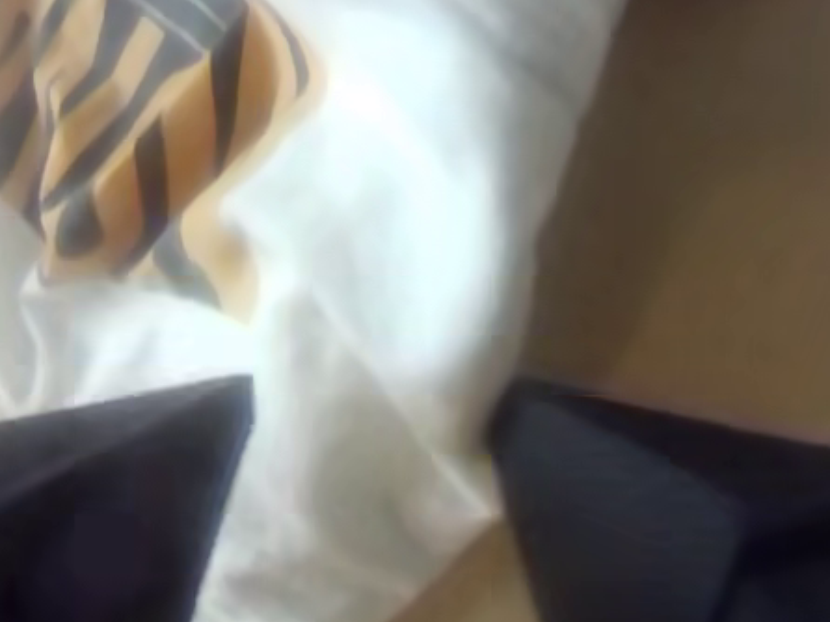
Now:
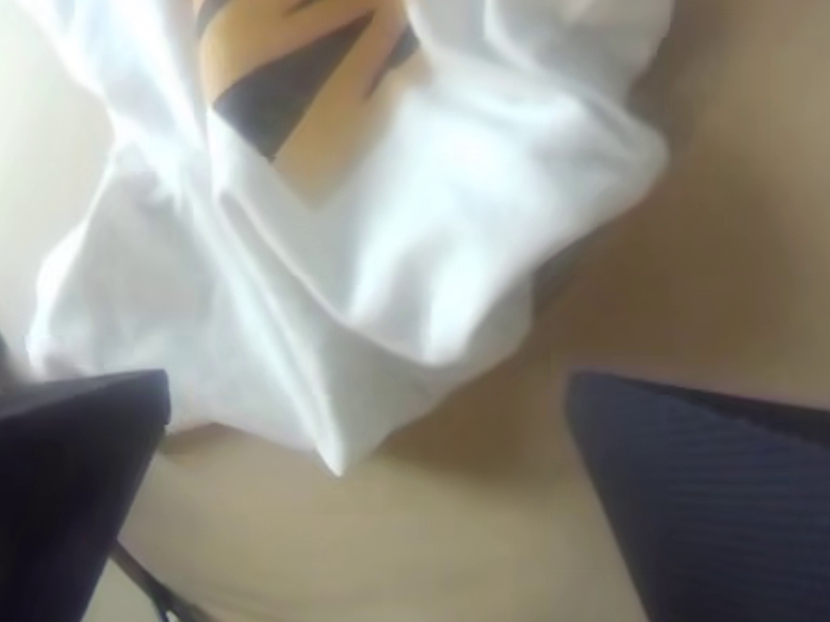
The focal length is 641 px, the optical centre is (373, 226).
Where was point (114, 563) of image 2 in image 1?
out of view
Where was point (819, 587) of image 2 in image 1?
on the gripper
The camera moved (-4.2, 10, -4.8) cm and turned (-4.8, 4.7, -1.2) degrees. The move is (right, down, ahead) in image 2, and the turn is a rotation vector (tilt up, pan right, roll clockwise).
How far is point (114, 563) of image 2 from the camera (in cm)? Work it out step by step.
Match in image 1: out of view, so can't triangulate
Estimated depth ≈ 31.2 cm
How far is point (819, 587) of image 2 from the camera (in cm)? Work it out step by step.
Match in image 1: it moves with the camera, so can't triangulate
Estimated depth ≈ 4.4 cm
